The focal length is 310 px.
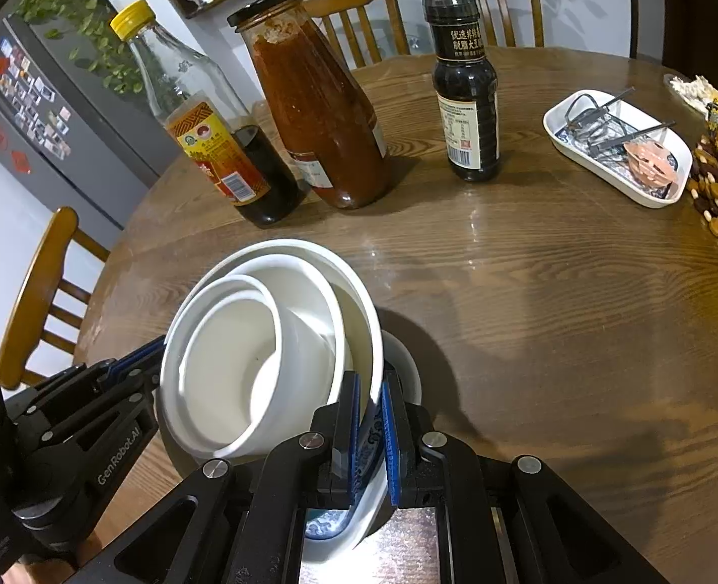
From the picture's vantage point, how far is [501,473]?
0.066 metres

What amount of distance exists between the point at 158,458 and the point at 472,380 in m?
0.275

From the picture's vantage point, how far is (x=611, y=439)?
0.392ft

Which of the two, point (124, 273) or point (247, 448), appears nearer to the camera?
point (247, 448)

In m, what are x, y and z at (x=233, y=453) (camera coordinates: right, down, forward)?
(-0.051, 0.065, 0.106)

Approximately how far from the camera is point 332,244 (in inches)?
9.97

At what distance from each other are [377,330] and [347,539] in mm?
117

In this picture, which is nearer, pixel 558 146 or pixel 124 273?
pixel 558 146

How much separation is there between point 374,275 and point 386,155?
101 mm

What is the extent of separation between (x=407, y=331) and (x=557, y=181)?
0.180 meters

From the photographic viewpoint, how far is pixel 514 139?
246mm

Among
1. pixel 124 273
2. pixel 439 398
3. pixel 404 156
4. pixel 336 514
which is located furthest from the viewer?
pixel 124 273

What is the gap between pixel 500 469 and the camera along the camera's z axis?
68 millimetres

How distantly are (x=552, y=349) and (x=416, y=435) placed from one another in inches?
4.96

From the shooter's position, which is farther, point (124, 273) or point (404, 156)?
point (124, 273)

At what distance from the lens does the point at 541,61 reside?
0.308 meters

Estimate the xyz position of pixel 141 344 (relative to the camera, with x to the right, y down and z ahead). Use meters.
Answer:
(-0.250, 0.058, 0.289)

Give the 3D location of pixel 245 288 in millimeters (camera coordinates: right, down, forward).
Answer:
(-56, -2, 146)

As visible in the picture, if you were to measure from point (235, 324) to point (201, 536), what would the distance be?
5.06 inches

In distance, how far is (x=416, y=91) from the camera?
1.107 ft

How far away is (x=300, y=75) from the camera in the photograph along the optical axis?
0.162 meters

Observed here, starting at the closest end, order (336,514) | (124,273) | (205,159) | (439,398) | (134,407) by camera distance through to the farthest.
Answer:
1. (134,407)
2. (336,514)
3. (439,398)
4. (205,159)
5. (124,273)

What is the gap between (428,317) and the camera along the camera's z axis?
0.644ft
